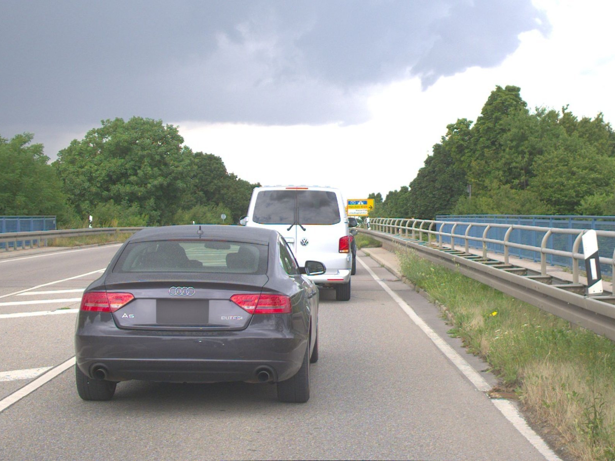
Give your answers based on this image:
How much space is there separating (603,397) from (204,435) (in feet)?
9.43

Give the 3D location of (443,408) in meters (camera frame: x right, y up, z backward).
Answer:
(1.07, -1.39, -10.34)

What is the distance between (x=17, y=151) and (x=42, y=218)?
4172 millimetres

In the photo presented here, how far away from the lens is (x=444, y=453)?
844cm

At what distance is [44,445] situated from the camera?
28.2ft

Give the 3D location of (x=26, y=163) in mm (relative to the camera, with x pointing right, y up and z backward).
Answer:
(-11985, 2820, -56204)

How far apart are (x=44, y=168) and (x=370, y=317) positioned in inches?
1552

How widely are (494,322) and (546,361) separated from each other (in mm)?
3915

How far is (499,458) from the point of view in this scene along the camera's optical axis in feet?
27.2

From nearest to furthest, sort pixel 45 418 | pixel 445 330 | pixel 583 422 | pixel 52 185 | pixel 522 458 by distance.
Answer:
pixel 522 458 < pixel 583 422 < pixel 45 418 < pixel 445 330 < pixel 52 185

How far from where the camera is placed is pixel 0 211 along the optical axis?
2150 inches

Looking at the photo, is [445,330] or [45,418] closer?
[45,418]

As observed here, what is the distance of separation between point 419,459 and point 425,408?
2127 mm

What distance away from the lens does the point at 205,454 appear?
328 inches

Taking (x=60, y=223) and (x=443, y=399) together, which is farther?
(x=60, y=223)

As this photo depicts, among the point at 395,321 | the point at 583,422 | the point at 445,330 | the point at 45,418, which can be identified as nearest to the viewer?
the point at 583,422

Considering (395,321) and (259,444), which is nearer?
(259,444)

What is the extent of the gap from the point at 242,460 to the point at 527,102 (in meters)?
56.4

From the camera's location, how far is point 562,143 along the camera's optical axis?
60371 mm

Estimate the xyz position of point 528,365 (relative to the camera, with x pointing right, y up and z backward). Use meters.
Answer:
(1.95, -1.19, -11.59)

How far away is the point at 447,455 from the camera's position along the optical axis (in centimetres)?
838

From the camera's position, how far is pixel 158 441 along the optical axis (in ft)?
28.8

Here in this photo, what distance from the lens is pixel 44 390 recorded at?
36.7 ft
